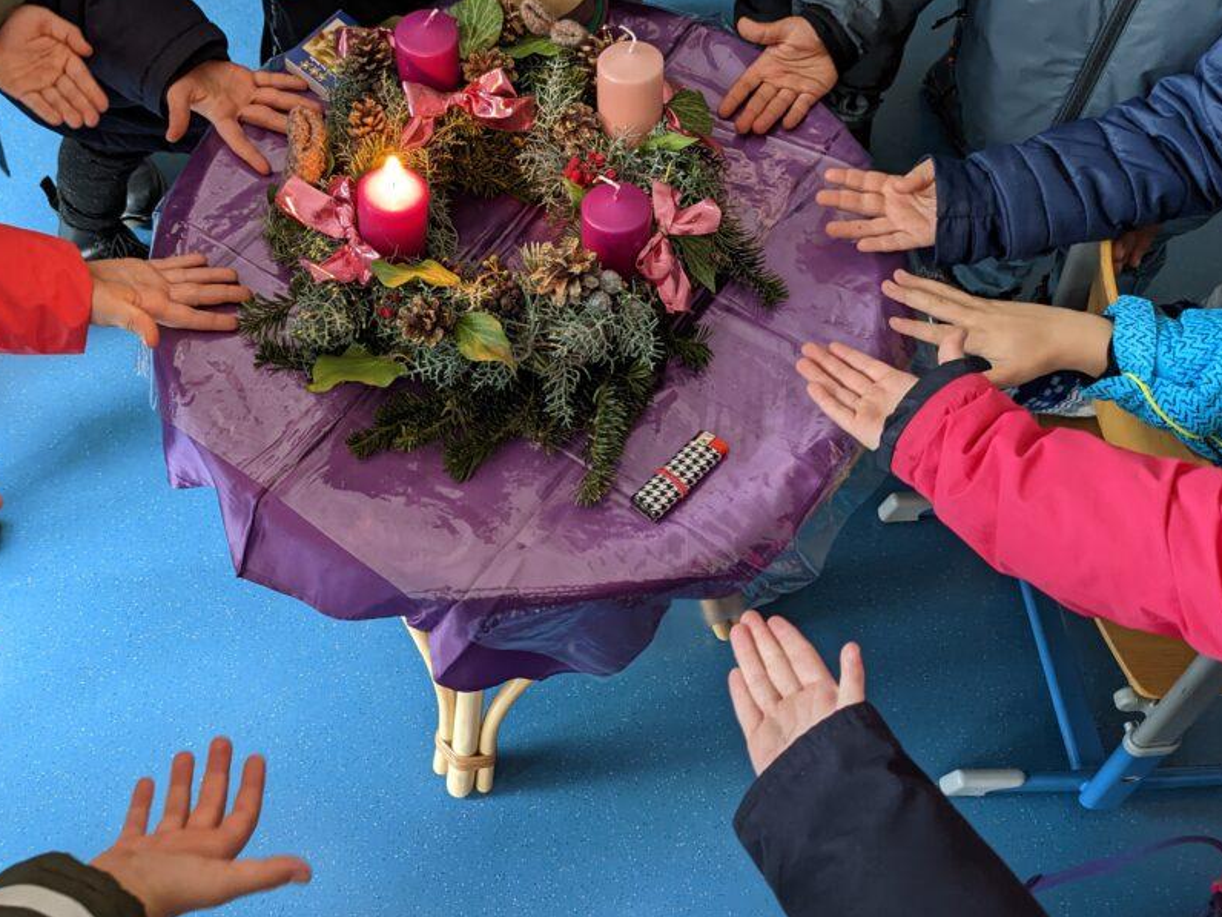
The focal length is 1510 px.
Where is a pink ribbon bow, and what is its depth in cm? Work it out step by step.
Location: (472, 102)
Opposite edges: (409, 112), (535, 100)
Apparent span = √((535 − 409)² + (112 − 100)²) = 127 px
Physical span ≈ 9.9 cm
Distance = focal length × physical span ÷ apparent span = 1510 × 9.9 ÷ 127 = 117.7 cm
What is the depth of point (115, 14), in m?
1.312
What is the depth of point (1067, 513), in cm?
103.4
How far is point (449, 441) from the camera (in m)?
1.091
